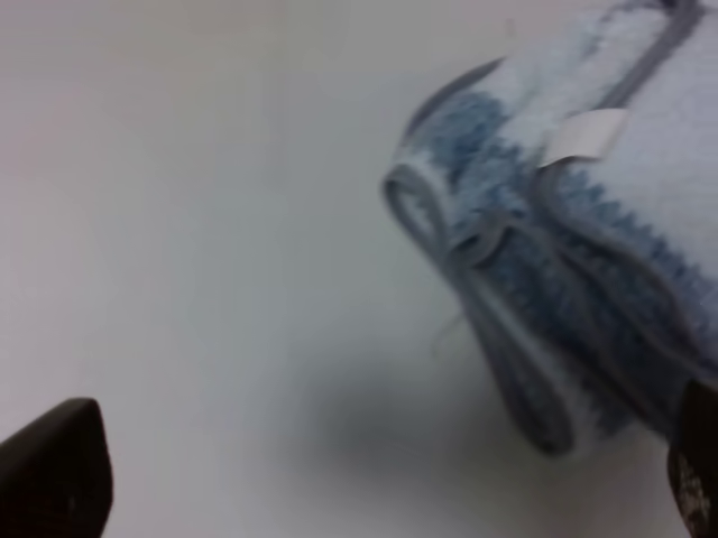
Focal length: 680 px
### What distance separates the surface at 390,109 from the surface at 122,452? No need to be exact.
around 18 centimeters

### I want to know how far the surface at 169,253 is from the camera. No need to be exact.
around 28 centimeters

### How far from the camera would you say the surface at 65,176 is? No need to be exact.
around 27 centimeters

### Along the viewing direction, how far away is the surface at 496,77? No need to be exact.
around 30 centimeters

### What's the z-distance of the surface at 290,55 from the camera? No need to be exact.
around 30 centimeters

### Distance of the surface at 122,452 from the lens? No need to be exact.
around 27 centimeters

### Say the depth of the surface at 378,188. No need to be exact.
around 30 centimeters

